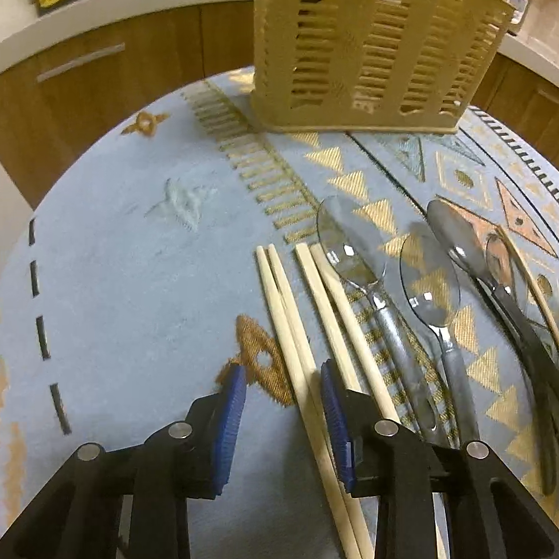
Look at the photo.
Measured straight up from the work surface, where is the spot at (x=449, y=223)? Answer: 1.6 centimeters.
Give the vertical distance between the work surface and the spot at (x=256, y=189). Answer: 0.0 centimeters.
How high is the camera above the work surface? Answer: 13.3 centimeters.
